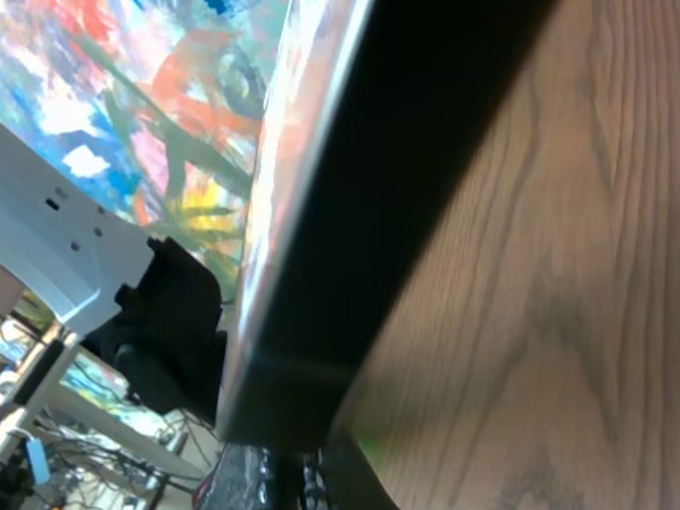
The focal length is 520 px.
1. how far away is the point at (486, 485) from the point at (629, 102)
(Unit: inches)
10.0
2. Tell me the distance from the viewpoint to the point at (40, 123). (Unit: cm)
113.5
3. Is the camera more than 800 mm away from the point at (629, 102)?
nope
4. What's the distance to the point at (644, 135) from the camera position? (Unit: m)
0.323
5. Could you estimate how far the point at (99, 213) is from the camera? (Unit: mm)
290
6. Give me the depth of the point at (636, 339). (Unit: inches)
9.7
